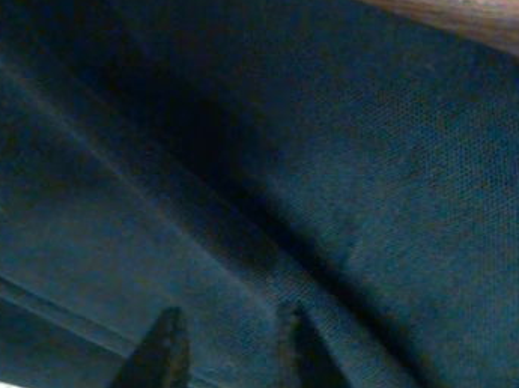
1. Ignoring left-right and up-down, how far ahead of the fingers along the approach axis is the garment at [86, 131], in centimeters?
About 5.6 centimeters.
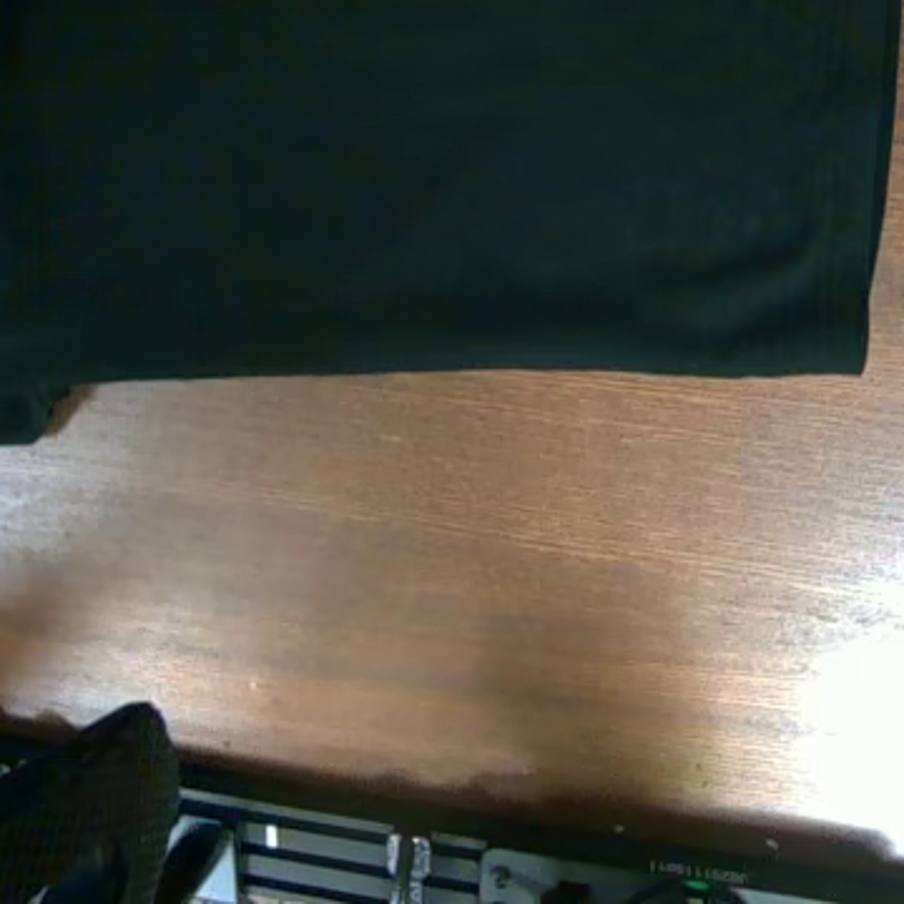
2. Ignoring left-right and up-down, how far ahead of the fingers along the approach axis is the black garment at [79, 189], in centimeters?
About 29.9 centimeters.
